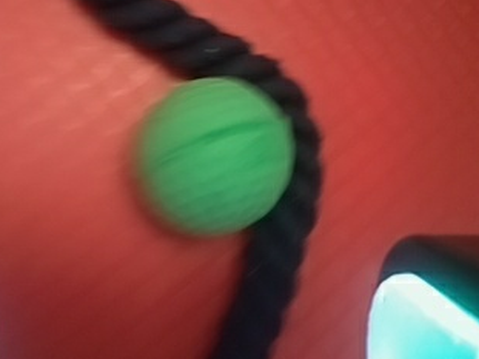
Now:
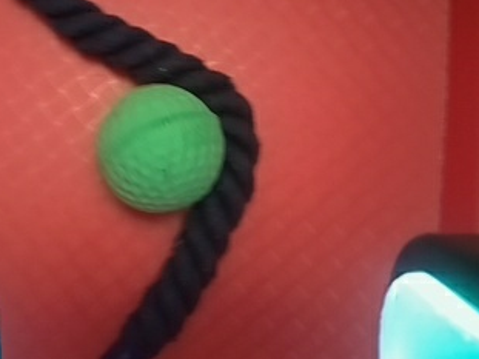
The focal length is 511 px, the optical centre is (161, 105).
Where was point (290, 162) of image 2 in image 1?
[356, 160]
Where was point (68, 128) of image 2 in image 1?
[109, 115]
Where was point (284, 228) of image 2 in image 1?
[348, 234]
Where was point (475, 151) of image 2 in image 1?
out of view
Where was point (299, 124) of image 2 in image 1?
[366, 117]
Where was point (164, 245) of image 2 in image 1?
[218, 253]
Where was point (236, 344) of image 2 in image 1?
out of view
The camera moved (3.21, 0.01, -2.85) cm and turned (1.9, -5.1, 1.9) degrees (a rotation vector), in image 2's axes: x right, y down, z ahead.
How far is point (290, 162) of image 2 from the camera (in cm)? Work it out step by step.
Match in image 1: (356, 160)
Lens distortion: small
With the camera's turn undone = (356, 160) rotated by (-1.9, 5.1, -1.9) degrees = (413, 172)
Parallax in x = 413 - 290 = 123 px
Pixels from centre = 413 - 161 = 252 px
Depth = (focal length × move right - pixels from centre × move ahead) / parallax = (511 × 3.21 - 252 × (-2.85)) / 123 = (1640.31 - (-718.2)) / 123 = 2358.51 / 123 = 19.2 cm
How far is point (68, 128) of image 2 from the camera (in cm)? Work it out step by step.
Match in image 1: (109, 115)
Lens distortion: small
With the camera's turn undone = (109, 115) rotated by (-1.9, 5.1, -1.9) degrees = (155, 133)
Parallax in x = 155 - 68 = 87 px
Pixels from centre = 155 - 161 = -6 px
Depth = (focal length × move right - pixels from centre × move ahead) / parallax = (511 × 3.21 - (-6) × (-2.85)) / 87 = (1640.31 - 17.1) / 87 = 1623.21 / 87 = 18.7 cm
